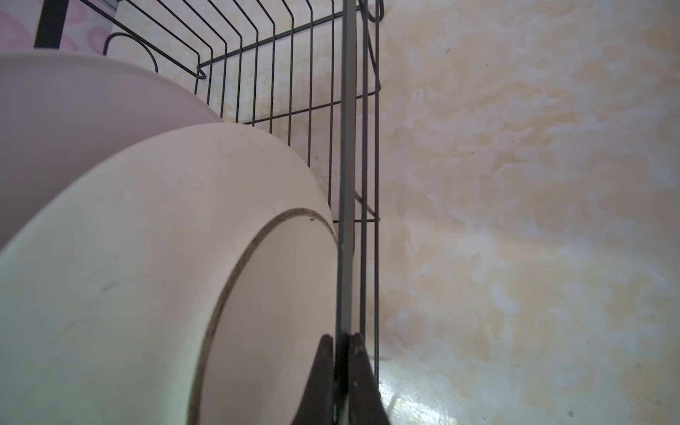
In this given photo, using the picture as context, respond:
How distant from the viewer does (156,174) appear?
8.5 centimetres

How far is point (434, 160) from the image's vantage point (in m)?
0.227

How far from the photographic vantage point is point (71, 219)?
0.069 metres

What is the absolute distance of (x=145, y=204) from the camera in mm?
80

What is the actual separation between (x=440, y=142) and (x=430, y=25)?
0.121 m

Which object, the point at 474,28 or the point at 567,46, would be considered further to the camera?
the point at 474,28

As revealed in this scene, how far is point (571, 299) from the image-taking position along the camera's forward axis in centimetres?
17.8

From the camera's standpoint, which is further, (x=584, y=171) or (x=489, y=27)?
(x=489, y=27)

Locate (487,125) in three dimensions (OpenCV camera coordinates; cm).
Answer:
(13.4, -7.5, 21.5)

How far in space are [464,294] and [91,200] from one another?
0.236 metres

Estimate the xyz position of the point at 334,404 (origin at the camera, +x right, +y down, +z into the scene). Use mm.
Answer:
(-1, 60, 80)

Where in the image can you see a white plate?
(147, 265)

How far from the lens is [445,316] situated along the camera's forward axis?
20.7 centimetres

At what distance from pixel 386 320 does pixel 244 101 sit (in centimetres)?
30.4

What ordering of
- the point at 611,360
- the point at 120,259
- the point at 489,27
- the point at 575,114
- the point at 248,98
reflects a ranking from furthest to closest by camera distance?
the point at 248,98, the point at 489,27, the point at 575,114, the point at 611,360, the point at 120,259

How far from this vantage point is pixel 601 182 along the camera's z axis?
18.1cm

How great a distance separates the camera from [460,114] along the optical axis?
8.81 inches

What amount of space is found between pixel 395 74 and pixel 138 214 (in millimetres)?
257
